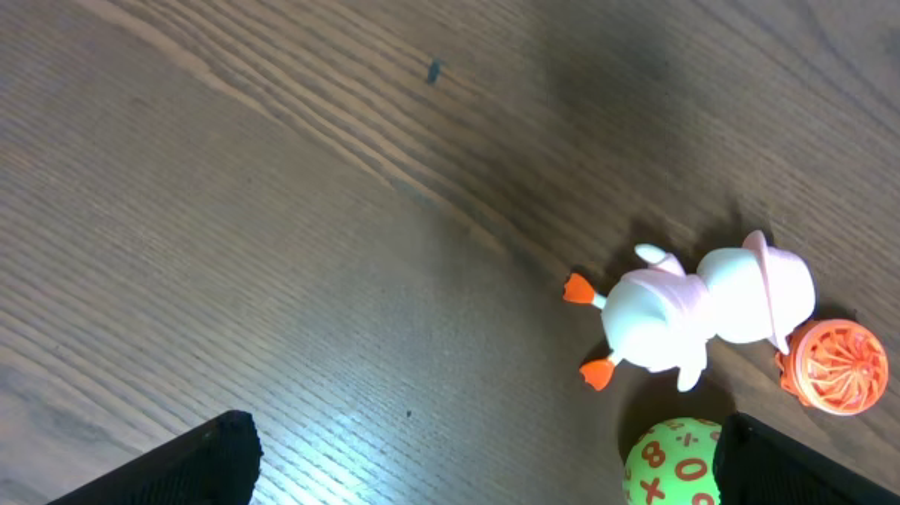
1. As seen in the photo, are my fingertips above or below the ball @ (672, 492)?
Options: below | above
above
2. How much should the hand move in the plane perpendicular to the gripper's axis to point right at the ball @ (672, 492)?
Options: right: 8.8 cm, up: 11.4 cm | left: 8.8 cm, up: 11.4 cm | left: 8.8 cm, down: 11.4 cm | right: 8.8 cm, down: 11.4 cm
right: 8.8 cm, down: 11.4 cm
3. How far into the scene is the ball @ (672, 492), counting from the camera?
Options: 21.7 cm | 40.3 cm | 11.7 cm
21.7 cm
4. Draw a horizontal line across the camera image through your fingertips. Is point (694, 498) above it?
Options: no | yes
no
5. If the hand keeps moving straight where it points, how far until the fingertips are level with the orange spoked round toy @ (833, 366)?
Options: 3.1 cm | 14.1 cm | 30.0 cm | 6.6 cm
14.1 cm
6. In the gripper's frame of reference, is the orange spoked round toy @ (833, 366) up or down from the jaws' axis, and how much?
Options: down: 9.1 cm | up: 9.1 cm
down: 9.1 cm
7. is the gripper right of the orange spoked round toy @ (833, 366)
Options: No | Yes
No
